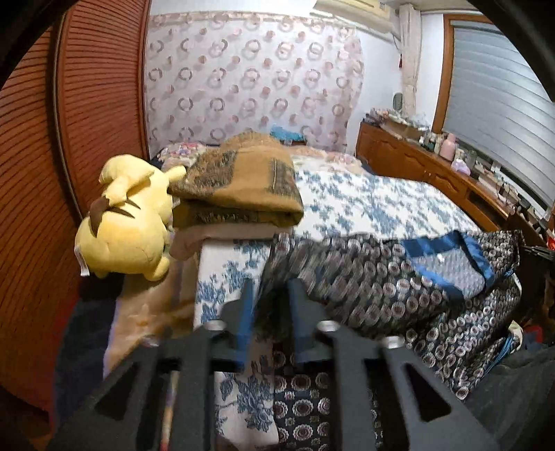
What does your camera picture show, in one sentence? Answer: It shows my gripper in front of a bed with a rumpled dark patterned cloth, a folded brown blanket and a yellow plush toy in a bedroom.
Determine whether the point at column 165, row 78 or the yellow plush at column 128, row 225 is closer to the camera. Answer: the yellow plush at column 128, row 225
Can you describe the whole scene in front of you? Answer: I'm looking at a bedroom with a bed covered in a white floral sheet, with a dark patterned cloth with blue trim crumpled on top of it. A folded brown blanket and a yellow plush toy sit on the left, near a wooden louvered door. A wooden unit with various items on it runs along the right side, near a window with blinds, and my blurry dark gripper is in the foreground.
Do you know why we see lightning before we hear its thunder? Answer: Light travels much faster than sound, so the flash reaches us first.
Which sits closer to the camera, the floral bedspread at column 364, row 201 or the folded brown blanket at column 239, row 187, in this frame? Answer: It's the folded brown blanket.
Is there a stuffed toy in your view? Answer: Yes, a yellow one.
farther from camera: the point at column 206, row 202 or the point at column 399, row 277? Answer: The point at column 206, row 202 is deeper.
